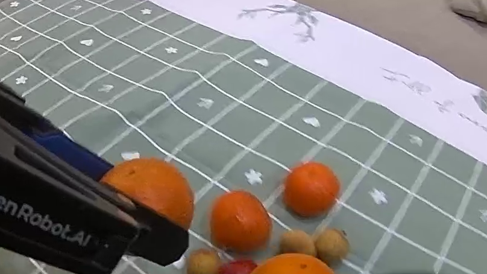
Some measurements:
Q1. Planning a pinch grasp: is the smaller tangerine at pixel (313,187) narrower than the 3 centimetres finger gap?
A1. nope

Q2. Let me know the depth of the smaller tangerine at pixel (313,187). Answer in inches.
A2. 13 inches

